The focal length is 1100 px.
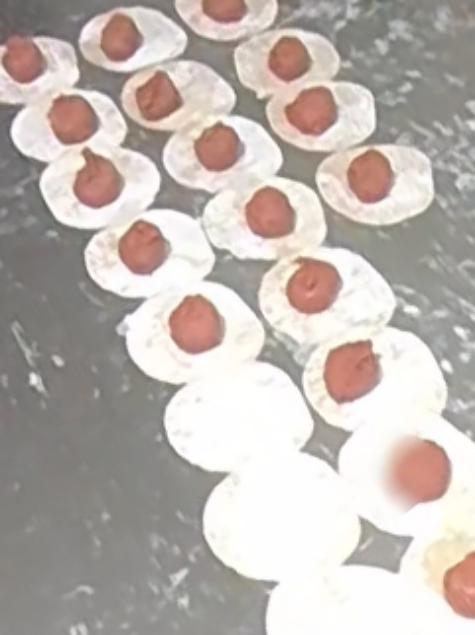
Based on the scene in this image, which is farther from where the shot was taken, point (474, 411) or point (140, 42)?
point (140, 42)

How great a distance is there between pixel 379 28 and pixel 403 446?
16.36 inches

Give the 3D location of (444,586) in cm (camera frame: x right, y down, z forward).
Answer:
(10.7, 13.9, 56.0)

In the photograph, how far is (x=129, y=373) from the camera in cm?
68.6

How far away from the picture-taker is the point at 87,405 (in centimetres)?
66.6

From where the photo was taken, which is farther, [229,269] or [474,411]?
[229,269]

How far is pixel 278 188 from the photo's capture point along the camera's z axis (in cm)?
76.5

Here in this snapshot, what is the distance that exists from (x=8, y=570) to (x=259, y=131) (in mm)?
392

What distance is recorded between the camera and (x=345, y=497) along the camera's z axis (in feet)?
1.990

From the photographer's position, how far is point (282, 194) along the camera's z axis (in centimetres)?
75.5

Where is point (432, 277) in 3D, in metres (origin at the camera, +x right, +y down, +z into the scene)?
(0.128, -0.026, 0.726)

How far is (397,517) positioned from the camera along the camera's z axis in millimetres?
597

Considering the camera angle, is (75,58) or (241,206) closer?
(241,206)

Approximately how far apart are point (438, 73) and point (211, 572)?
18.51 inches

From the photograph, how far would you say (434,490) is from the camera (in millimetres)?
605

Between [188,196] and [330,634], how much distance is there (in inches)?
13.74

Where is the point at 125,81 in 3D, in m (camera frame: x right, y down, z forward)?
(-0.087, -0.181, 0.868)

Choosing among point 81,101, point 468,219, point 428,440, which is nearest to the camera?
point 428,440

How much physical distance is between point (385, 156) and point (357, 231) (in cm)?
7.8

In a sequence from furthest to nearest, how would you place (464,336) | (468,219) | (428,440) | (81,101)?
1. (81,101)
2. (468,219)
3. (464,336)
4. (428,440)

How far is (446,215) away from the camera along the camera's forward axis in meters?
0.765

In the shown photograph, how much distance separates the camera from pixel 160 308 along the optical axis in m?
0.711

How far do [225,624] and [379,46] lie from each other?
51.6cm
